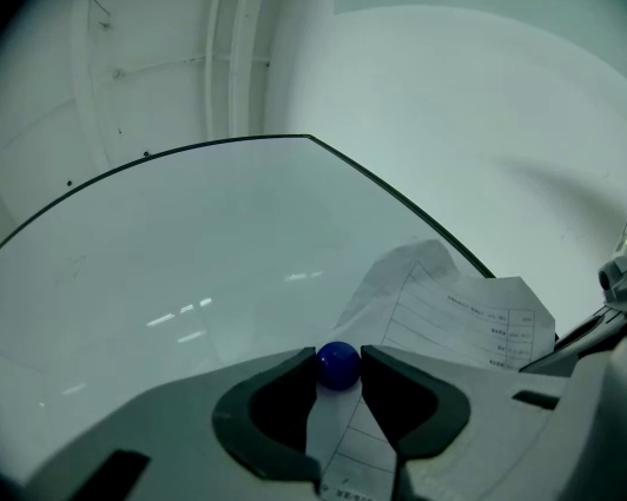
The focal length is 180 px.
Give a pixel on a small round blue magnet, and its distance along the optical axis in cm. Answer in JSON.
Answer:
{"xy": [336, 363], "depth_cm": 9.3}

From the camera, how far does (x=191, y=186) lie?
0.207 meters

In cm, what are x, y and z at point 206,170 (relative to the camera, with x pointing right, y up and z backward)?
(-16.1, 12.0, -24.1)

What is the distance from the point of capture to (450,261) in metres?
0.156

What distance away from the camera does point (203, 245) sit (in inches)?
5.77

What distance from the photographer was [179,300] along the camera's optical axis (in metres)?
0.111

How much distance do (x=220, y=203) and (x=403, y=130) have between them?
75.8 cm

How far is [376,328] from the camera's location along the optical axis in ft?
0.374

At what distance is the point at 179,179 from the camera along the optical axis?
0.711 ft

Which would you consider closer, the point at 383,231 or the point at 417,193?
the point at 383,231

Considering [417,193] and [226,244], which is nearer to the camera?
[226,244]

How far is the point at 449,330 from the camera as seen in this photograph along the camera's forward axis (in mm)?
114

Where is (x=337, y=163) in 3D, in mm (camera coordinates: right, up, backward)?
(43, 167, -320)

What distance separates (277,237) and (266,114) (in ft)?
6.968

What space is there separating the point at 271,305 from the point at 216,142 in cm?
38.5

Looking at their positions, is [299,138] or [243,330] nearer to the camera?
[243,330]

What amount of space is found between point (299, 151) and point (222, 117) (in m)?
1.801

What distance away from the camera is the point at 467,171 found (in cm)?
44.7
